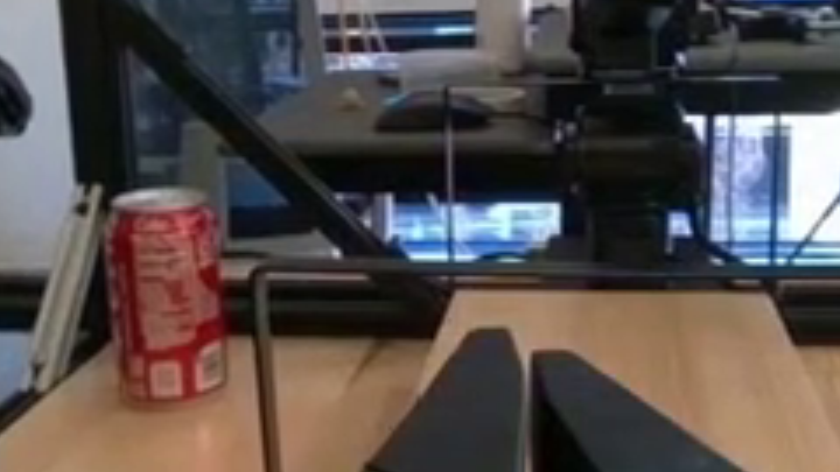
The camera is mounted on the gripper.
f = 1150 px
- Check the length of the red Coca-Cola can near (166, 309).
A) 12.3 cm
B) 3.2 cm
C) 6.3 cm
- A
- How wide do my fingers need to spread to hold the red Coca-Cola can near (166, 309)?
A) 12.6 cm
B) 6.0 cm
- B
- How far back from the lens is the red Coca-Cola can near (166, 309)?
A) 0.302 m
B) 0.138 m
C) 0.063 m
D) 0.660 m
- D
